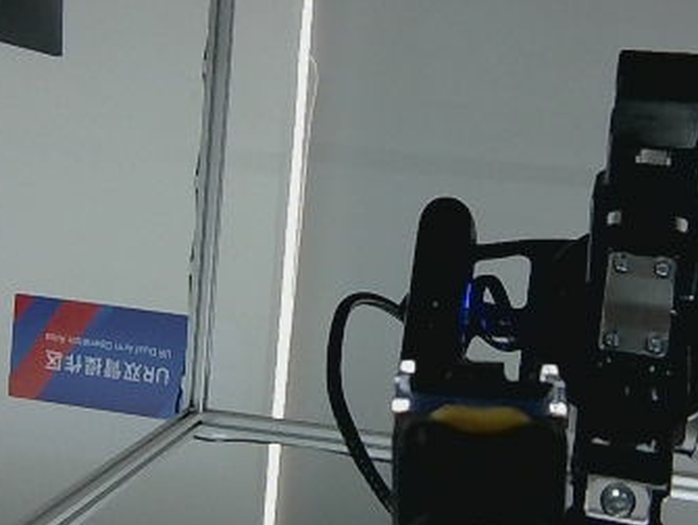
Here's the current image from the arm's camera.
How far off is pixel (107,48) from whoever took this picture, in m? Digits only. 2.597
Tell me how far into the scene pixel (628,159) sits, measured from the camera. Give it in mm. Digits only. 290
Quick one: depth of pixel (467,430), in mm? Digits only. 162
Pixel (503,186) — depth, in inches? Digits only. 98.9
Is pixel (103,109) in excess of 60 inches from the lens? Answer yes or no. yes
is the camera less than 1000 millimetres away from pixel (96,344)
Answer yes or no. no
